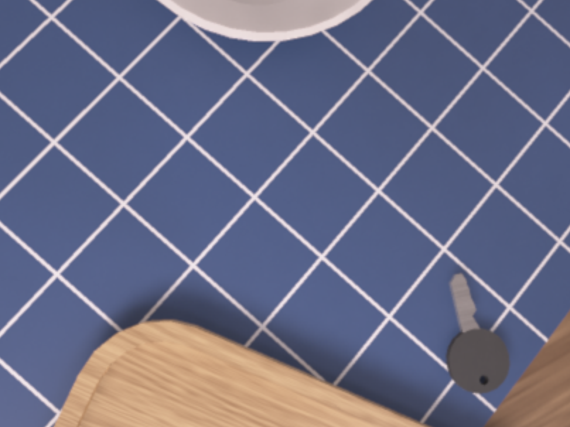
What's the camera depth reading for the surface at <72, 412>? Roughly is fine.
About 23 cm.
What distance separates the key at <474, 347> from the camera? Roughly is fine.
About 26 cm.
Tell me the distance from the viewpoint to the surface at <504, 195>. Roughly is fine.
About 27 cm.
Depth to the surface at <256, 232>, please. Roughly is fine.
About 26 cm.
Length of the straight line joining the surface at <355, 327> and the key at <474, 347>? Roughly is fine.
About 5 cm.
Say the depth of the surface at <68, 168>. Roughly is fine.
About 25 cm.
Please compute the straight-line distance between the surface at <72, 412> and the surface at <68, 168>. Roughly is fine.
About 9 cm.
